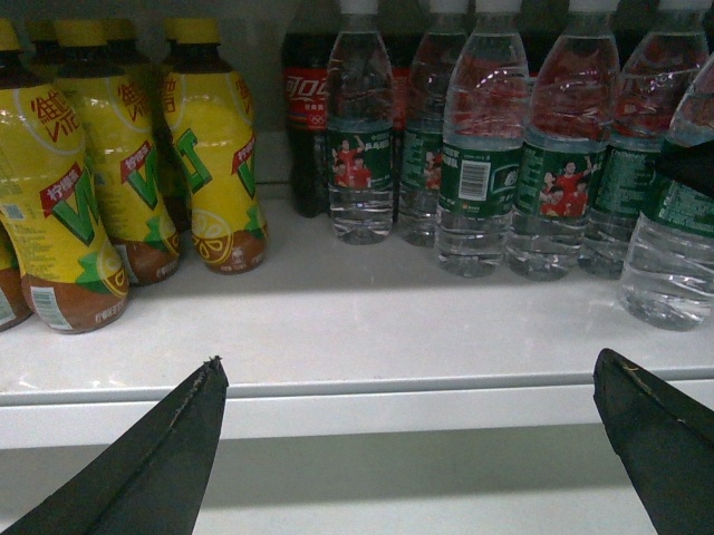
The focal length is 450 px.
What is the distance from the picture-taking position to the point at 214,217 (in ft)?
1.22

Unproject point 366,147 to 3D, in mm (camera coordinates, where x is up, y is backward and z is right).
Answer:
(119, -404, -2)

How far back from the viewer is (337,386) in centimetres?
29.1

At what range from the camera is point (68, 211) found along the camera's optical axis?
0.29 metres

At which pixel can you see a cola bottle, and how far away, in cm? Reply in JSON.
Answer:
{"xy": [305, 124], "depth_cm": 45.1}

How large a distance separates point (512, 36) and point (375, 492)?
1.505 feet

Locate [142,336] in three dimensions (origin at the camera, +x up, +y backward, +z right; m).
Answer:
(-0.043, -0.332, -0.168)

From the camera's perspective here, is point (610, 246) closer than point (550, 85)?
No

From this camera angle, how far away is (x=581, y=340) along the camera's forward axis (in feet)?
1.07

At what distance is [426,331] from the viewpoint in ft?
1.11

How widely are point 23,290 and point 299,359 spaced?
7.78 inches

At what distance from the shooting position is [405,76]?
403mm

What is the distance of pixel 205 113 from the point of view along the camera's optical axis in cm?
32.8

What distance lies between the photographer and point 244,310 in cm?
36.0

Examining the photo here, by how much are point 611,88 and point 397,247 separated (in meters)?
0.22

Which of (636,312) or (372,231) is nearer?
(636,312)

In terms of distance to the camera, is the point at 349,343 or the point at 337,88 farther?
the point at 337,88

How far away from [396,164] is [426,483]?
0.35m
